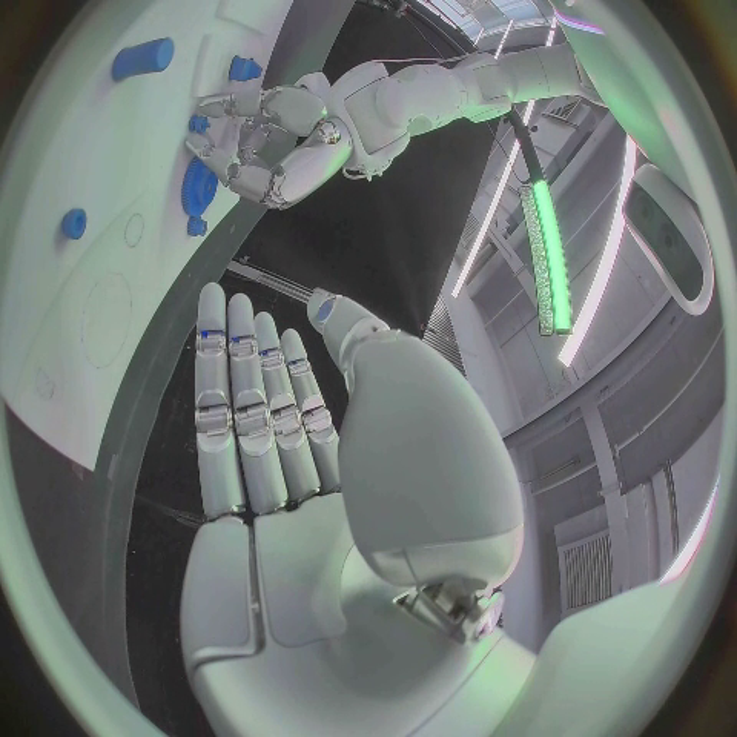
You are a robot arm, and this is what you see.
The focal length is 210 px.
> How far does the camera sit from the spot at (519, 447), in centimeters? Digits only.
166.9
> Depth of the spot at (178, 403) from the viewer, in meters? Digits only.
0.595
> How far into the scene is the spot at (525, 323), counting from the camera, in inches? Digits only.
79.9
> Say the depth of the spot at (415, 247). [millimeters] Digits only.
1067
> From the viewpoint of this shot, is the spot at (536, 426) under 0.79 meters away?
no
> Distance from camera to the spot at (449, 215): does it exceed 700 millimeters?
yes
